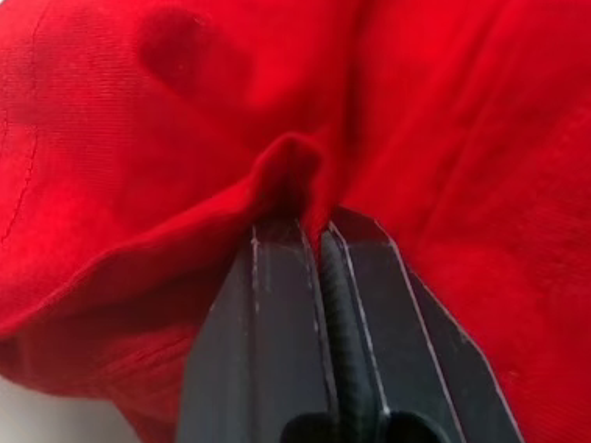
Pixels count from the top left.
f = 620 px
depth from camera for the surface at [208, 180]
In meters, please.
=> 0.096 m
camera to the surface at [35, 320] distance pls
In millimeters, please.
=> 79 mm
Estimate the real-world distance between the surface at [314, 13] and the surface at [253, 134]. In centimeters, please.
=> 2.7 cm
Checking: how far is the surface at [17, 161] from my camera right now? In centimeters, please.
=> 9.0 cm
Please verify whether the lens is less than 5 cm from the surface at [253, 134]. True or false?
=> False
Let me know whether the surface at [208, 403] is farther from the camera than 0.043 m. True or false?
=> True
